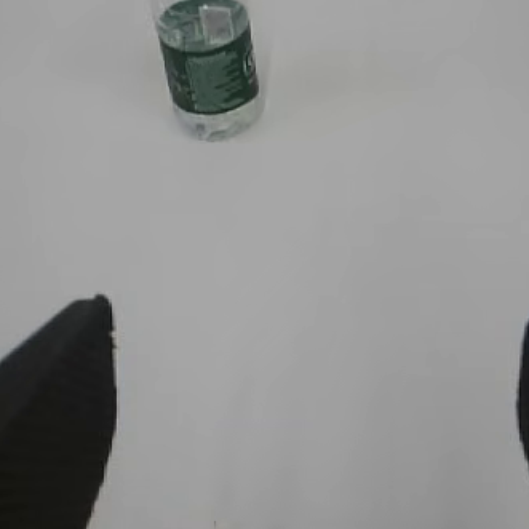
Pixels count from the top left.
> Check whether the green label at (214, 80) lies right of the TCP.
no
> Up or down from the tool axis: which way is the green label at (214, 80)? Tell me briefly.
Move down.
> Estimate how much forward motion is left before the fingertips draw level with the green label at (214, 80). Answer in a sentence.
Only counting the approach direction, the green label at (214, 80) is forward of the fingertip plane by 37.5 centimetres.
